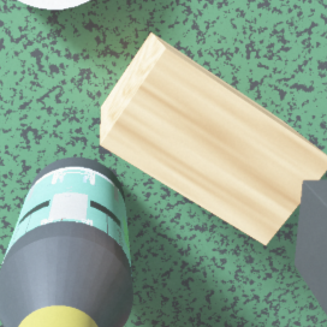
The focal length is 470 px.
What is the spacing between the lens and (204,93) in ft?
0.617

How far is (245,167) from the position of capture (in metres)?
0.203

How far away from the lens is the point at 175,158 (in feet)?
0.647

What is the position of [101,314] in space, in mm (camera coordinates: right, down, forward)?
(-22, 53, 171)

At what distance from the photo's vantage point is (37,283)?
16.8 cm

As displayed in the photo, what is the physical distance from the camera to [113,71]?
9.42 inches

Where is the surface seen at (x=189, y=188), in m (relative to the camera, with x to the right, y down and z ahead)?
(0.011, 0.010, 0.203)

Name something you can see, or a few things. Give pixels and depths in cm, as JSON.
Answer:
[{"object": "block", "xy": [208, 141], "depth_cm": 19.6}, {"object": "bottle", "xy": [65, 283], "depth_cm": 16.8}]

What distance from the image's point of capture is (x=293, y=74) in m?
0.252

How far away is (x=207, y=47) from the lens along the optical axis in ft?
0.789

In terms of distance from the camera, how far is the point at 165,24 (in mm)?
233
